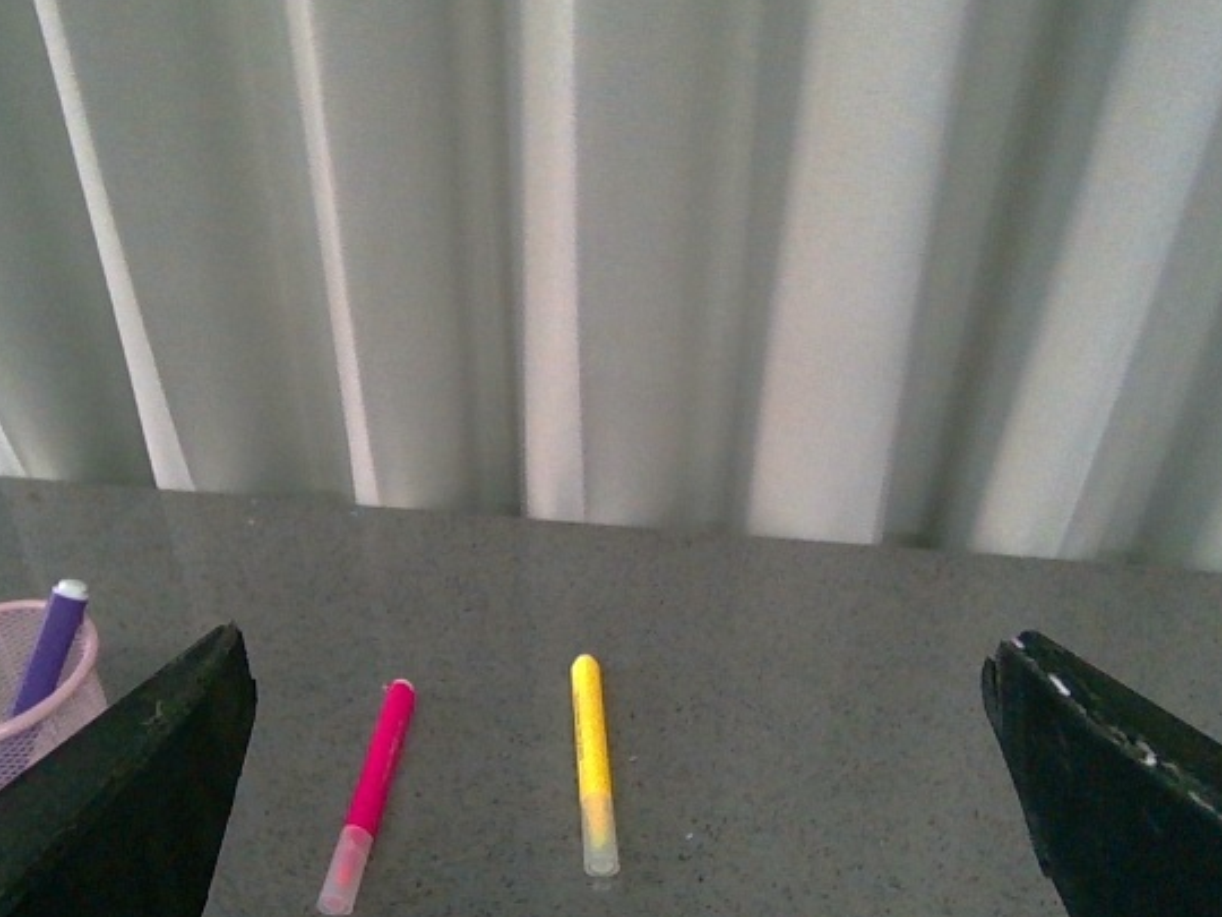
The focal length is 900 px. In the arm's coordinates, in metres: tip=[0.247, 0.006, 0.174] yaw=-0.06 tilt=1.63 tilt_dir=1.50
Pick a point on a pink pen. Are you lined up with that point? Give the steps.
Pink pen: at (367, 804)
Where the gripper would land if it went straight down: below the image
Offset right in the image ≈ -0.093 m
Offset up in the image ≈ 0.227 m
Image right, in the arm's axes = (cos(yaw), sin(yaw)) = (cos(-0.06), sin(-0.06)) = (0.998, -0.060)
Image up, in the arm's axes = (-sin(yaw), cos(yaw)) = (0.060, 0.998)
Move = offset right * image right + offset up * image up = -0.093 * (0.998, -0.060) + 0.227 * (0.060, 0.998) = (-0.079, 0.232) m
Target = tip + move = (0.247, 0.006) + (-0.079, 0.232) = (0.168, 0.238) m
Distance to move = sqrt((-0.079)^2 + 0.232^2) = 0.245 m
Lined up (within 0.02 m)? 0.245 >= 0.02, so no
